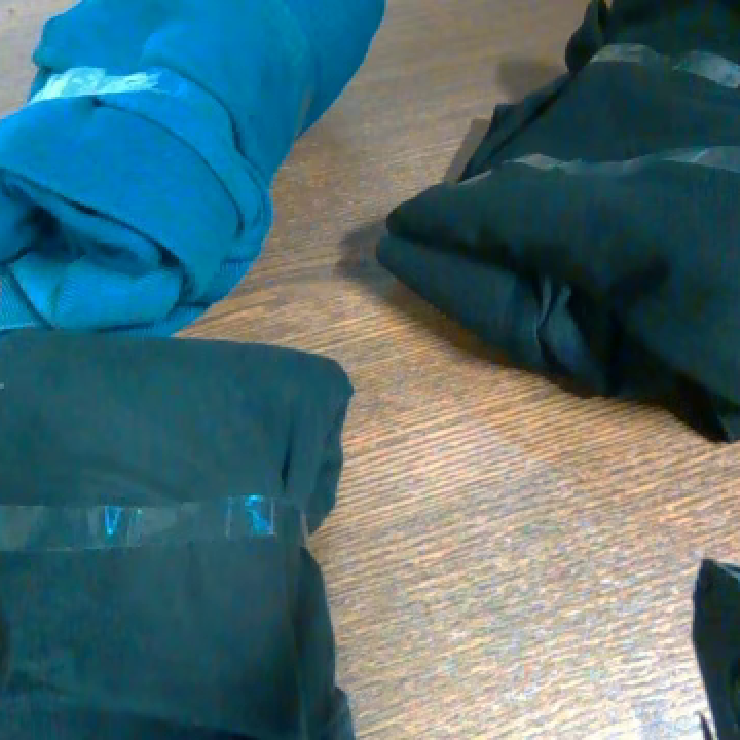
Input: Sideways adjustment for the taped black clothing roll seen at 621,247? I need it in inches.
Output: Maybe 3.7 in to the right.
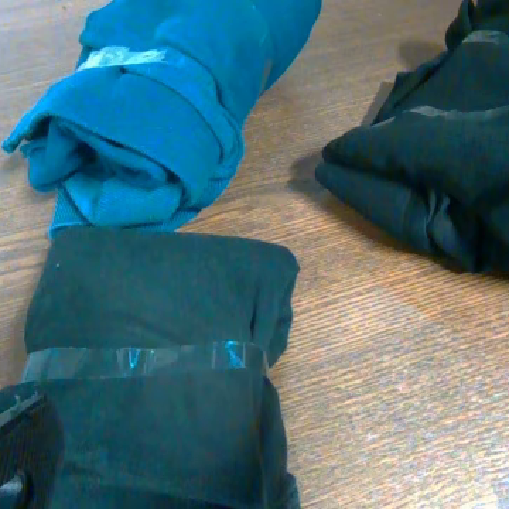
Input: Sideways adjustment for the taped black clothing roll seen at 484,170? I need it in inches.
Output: Maybe 3.7 in to the right.
